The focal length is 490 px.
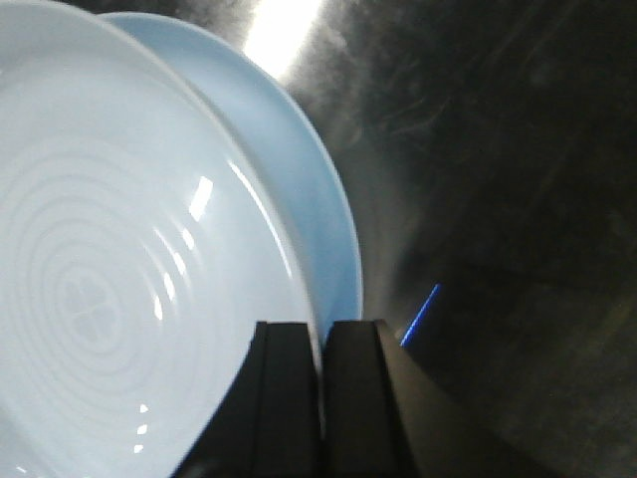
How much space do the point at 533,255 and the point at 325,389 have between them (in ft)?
0.302

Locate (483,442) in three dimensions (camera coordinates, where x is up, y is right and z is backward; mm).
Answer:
(-31, 23, -69)

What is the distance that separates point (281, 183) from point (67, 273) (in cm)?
7.5

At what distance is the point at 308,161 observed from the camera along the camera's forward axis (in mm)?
172

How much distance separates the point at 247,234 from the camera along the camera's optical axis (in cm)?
13.6

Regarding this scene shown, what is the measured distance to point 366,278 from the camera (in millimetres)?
168

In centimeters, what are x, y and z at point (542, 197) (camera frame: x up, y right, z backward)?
(0.7, 6.8, -15.0)

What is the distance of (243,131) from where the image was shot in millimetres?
181

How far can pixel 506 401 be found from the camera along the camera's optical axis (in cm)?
15.7

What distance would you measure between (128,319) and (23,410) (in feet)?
0.189

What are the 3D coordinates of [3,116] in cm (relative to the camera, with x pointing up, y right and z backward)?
(3.2, -9.4, -14.8)

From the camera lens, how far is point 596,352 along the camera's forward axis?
5.82 inches

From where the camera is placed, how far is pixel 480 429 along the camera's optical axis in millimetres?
74

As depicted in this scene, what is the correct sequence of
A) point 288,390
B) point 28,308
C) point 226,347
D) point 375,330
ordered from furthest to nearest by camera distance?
point 28,308 → point 226,347 → point 375,330 → point 288,390

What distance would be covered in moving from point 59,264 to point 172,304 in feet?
0.134

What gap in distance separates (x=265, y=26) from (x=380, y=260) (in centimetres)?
9.0

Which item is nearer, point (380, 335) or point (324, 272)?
point (380, 335)

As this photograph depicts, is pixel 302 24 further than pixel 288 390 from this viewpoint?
Yes

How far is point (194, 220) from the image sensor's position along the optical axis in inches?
5.53

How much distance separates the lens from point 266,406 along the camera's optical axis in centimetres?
8.0

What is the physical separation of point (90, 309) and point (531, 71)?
0.505 ft

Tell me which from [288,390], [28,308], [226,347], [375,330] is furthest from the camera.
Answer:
[28,308]

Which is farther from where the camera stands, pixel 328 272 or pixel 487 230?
pixel 328 272
